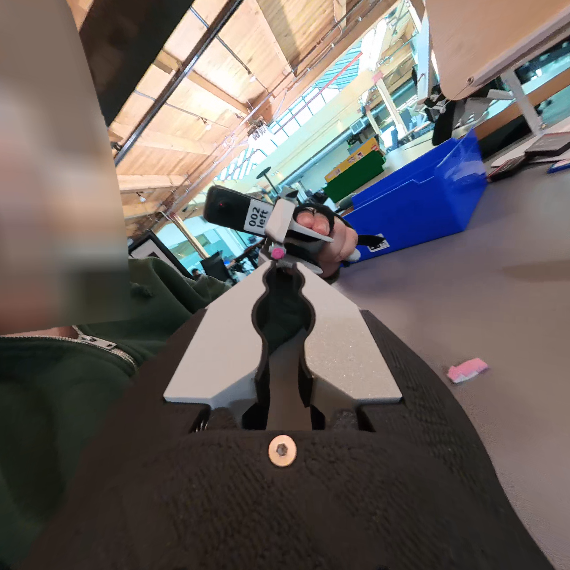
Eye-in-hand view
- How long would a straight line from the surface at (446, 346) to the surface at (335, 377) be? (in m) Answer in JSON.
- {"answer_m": 0.18}
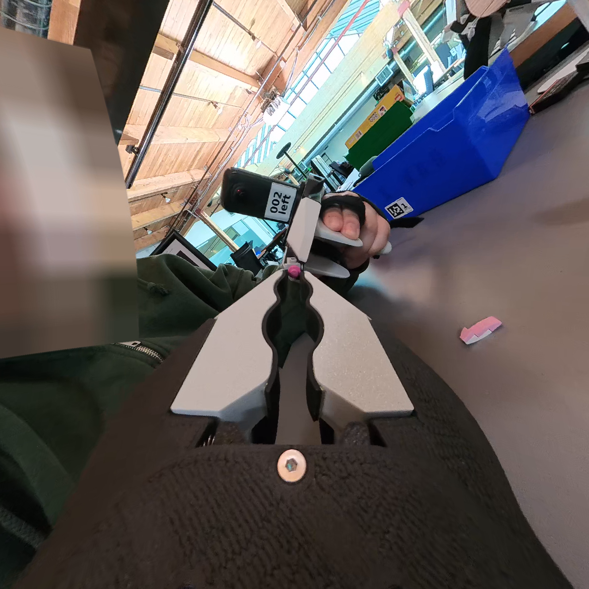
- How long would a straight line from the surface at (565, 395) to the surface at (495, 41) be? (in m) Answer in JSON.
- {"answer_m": 0.79}
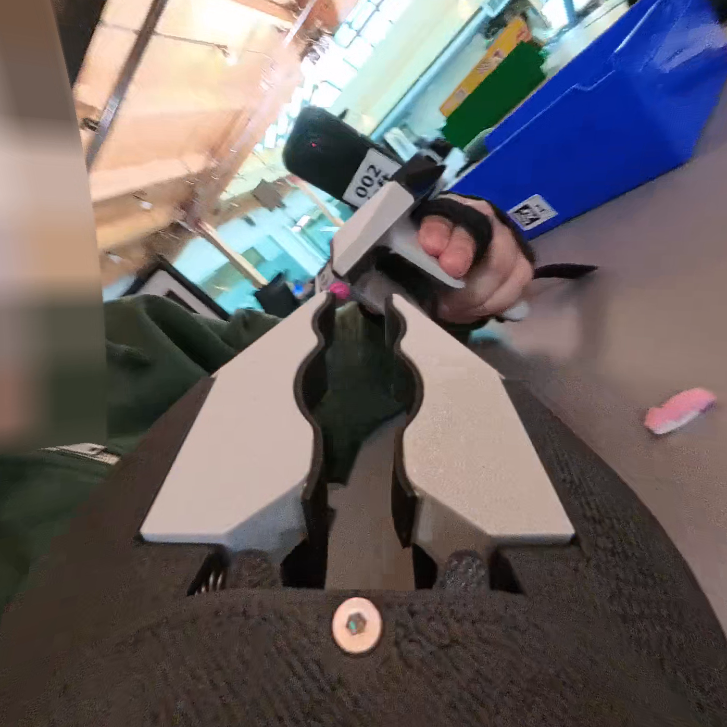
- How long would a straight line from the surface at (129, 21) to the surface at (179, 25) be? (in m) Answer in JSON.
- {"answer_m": 0.61}
